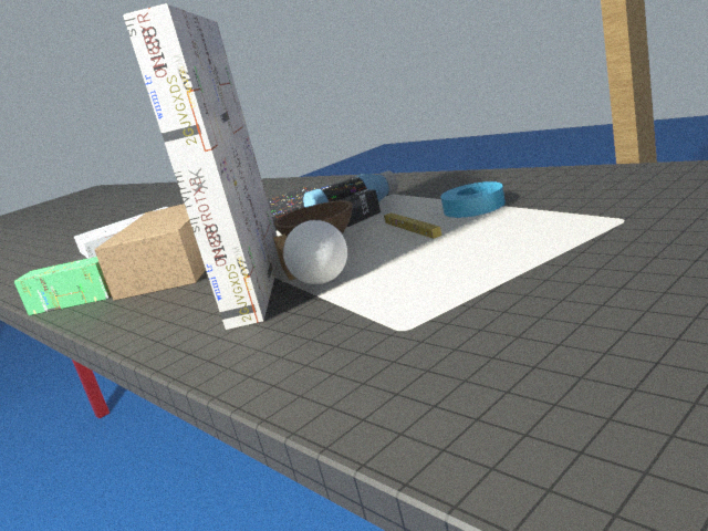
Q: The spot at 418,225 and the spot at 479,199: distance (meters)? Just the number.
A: 0.071
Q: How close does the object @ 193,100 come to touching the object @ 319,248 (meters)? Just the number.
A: 0.021
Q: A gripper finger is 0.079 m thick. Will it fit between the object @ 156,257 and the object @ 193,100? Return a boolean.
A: false
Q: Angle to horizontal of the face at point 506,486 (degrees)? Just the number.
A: 0
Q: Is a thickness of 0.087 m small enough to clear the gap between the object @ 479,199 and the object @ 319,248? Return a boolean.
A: true
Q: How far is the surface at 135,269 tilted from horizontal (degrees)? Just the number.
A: 90
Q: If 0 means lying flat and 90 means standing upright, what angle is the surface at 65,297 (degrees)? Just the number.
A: 90
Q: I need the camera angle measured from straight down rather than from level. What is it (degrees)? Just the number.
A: 72
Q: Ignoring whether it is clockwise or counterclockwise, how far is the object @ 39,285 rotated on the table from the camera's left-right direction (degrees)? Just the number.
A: 2
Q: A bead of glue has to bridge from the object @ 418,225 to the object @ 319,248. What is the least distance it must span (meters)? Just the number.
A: 0.094
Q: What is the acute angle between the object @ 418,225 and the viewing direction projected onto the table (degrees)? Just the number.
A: 20
